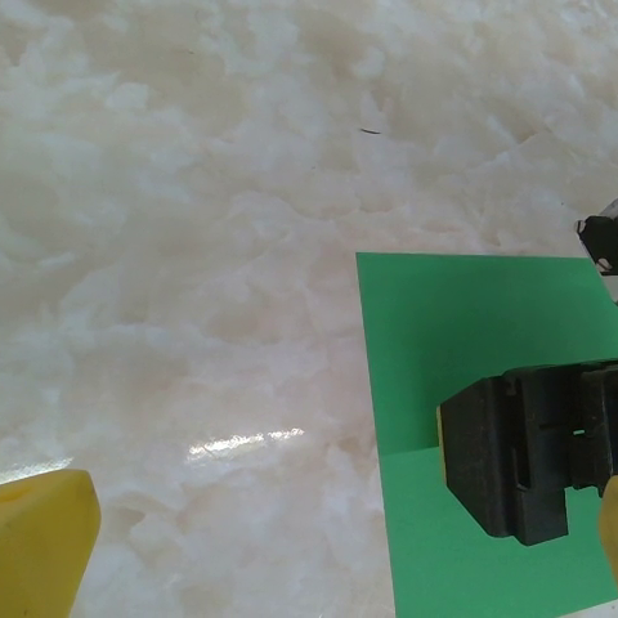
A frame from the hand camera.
Does the end effector have to travel left to line up with the green sheet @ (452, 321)? Answer: Nope.
